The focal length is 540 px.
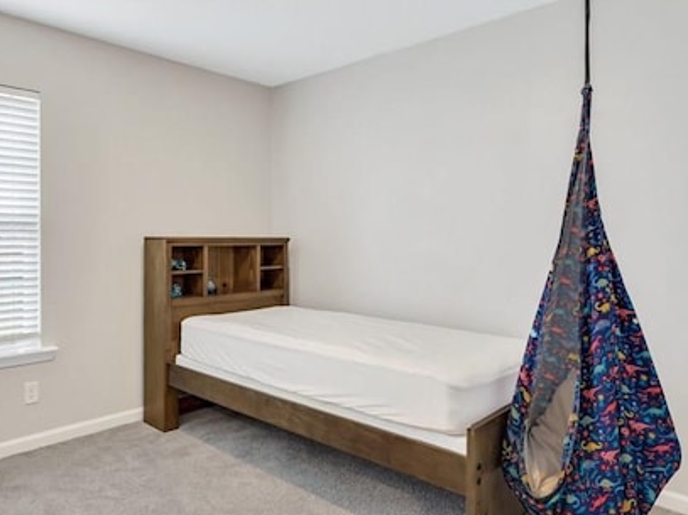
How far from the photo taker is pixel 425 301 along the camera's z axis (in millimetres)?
3499

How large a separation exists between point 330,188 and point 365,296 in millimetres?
839

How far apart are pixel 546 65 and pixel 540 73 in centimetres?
5

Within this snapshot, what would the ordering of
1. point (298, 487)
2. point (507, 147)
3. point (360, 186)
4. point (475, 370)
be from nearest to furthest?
1. point (475, 370)
2. point (298, 487)
3. point (507, 147)
4. point (360, 186)

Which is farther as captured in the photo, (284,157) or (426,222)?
(284,157)

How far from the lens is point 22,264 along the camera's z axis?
9.46ft

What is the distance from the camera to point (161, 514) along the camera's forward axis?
7.66ft

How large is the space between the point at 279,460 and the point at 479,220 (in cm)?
176

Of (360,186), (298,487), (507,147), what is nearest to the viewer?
(298,487)

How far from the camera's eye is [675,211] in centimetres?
267

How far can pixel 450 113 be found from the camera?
337cm

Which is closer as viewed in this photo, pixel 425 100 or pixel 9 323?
pixel 9 323

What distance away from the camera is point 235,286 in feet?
13.1

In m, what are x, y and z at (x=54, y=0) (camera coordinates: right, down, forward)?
(-1.48, -1.32, 2.59)

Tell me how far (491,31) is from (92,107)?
2.38m

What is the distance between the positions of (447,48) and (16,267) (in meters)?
2.83

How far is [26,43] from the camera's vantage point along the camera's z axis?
2.85 m

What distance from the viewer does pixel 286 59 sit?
367 centimetres

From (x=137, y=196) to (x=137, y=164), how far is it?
210mm

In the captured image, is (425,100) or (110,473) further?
(425,100)

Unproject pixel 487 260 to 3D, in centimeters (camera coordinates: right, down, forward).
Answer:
(80, 2, 323)

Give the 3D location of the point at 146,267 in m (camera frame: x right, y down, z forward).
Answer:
(-1.31, 0.07, 3.44)

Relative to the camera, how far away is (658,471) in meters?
1.99
